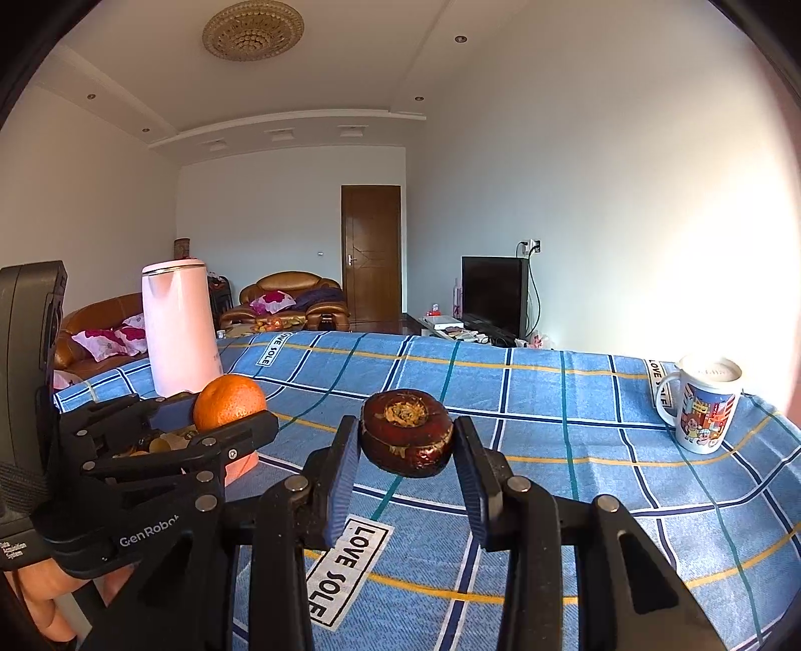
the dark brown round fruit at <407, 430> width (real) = 3.4 cm.
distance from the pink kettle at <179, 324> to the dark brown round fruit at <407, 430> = 44.4 cm.
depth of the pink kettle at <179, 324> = 38.0 cm.
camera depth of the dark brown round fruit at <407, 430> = 10.8 cm.
